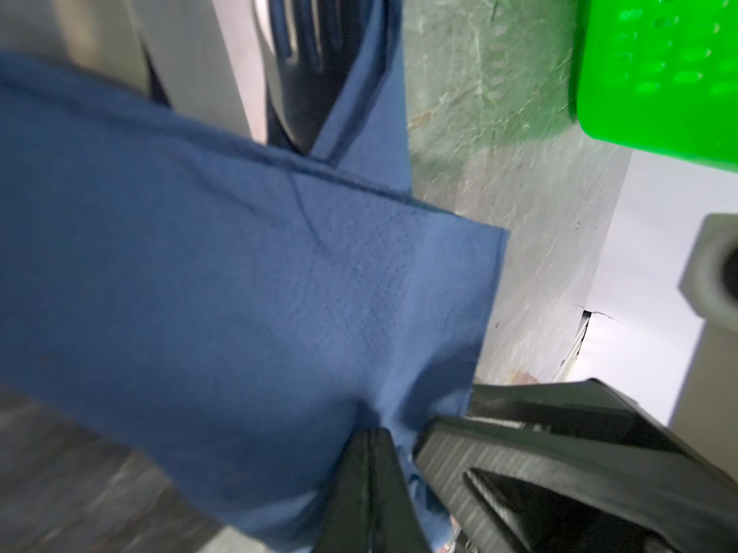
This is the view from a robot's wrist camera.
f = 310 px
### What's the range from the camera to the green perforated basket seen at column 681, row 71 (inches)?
4.9 in

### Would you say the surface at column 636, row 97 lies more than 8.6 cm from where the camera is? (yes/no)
yes

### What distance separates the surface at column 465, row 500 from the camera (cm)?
9.6 cm

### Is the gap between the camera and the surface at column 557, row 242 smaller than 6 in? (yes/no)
no

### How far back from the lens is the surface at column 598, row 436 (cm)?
11.1 cm

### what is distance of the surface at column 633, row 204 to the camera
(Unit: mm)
401 mm

